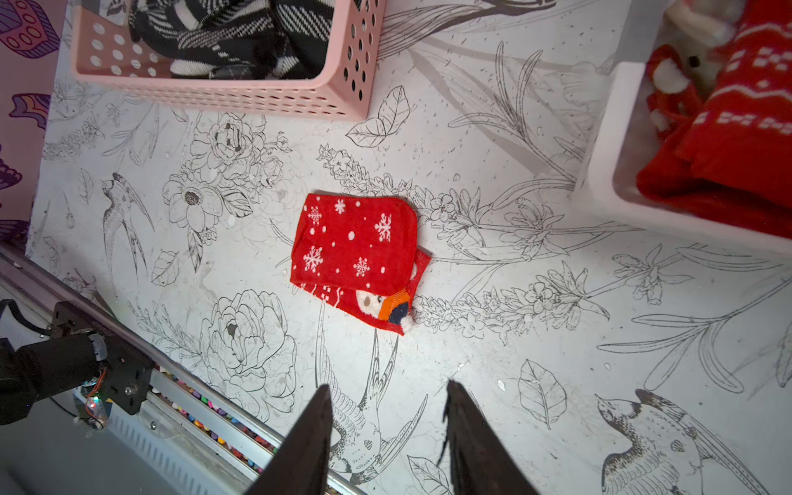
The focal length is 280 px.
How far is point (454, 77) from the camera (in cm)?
23.6
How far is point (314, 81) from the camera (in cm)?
18.2
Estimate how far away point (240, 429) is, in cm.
31.1
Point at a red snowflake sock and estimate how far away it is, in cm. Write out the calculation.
Position in the image: (359, 260)
Edges: (295, 236), (422, 273)
Span in pixels = √((422 - 295)² + (273 - 236)²) = 132 px
Real span ≈ 12.7 cm
Depth = focal length · real span / span in pixels = 280 · 12.7 / 132 = 26.9 cm
